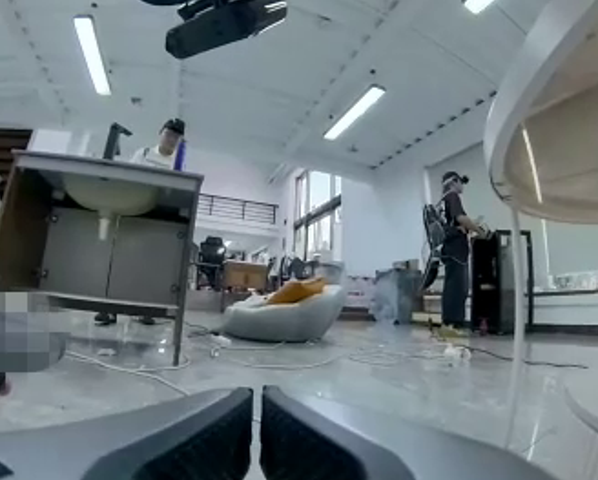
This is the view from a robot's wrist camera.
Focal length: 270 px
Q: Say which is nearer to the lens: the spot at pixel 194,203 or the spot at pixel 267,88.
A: the spot at pixel 194,203
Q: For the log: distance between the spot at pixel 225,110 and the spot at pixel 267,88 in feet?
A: 2.6 feet
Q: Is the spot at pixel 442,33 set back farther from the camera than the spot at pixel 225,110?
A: no
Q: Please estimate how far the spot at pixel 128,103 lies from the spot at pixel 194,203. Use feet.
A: 12.3 feet
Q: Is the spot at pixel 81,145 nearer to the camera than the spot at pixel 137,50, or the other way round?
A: the spot at pixel 137,50
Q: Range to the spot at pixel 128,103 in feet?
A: 11.3 feet
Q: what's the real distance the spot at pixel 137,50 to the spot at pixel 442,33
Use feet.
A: 11.0 feet
